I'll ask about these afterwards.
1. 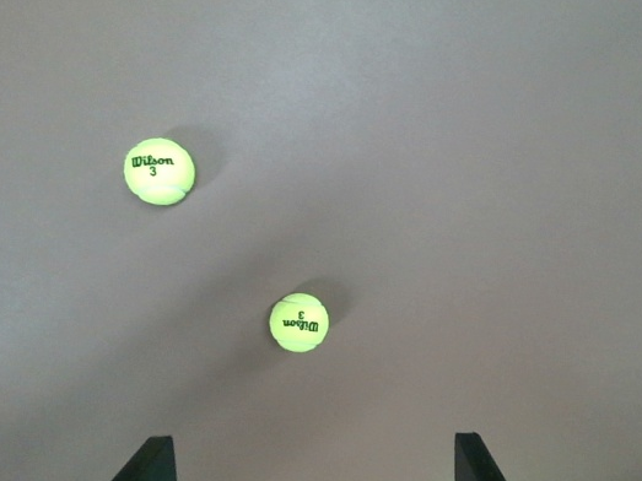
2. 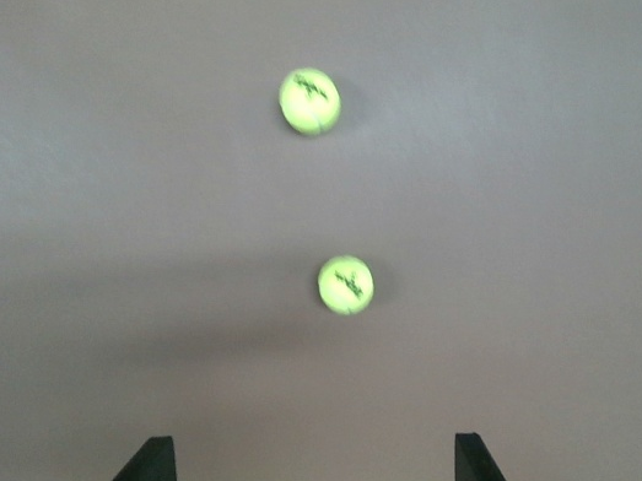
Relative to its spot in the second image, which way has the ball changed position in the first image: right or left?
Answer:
left
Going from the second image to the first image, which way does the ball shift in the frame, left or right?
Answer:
left
